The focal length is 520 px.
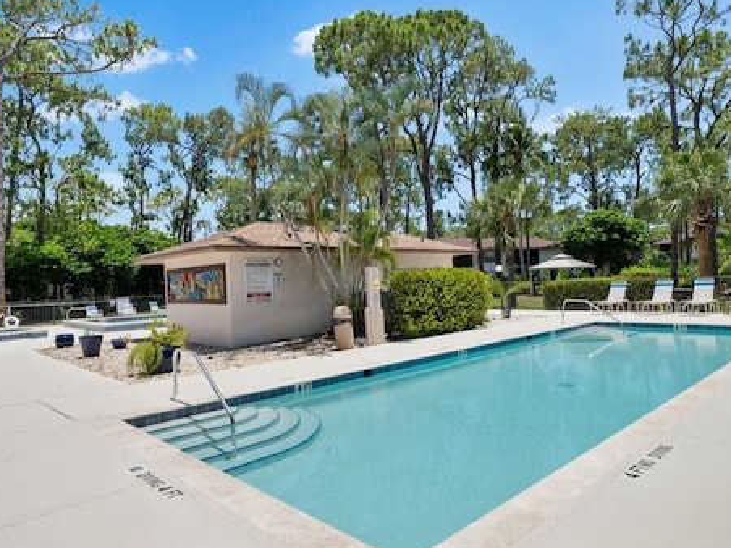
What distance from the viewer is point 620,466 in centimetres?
433

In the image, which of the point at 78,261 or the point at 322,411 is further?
the point at 78,261

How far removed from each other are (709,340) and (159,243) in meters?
26.9

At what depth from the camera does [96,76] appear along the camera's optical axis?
25.6 m

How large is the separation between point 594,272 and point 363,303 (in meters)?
20.4

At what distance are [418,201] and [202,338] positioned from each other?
32503mm

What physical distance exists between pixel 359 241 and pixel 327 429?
7.66m

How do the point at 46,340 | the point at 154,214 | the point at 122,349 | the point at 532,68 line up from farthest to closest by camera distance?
the point at 154,214, the point at 532,68, the point at 46,340, the point at 122,349

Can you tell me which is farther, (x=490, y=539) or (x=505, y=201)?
(x=505, y=201)

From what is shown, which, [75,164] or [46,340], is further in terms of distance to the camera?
[75,164]

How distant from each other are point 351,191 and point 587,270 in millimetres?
24363

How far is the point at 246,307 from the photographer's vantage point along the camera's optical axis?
1421 cm

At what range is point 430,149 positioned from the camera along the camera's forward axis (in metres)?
32.3

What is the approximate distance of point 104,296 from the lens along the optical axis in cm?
2806

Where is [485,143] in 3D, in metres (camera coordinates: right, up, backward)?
(8.05, 8.71, -34.38)

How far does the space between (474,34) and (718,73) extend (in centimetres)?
1351

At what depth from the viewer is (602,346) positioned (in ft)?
44.1

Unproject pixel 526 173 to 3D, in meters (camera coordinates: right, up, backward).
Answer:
(10.75, 6.67, -34.27)

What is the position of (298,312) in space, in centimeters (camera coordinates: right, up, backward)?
(-193, -113, -1532)

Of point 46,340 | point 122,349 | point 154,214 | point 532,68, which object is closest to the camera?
point 122,349

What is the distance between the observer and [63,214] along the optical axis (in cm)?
3273

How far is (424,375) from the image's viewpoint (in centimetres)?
1045

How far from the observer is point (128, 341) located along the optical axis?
608 inches
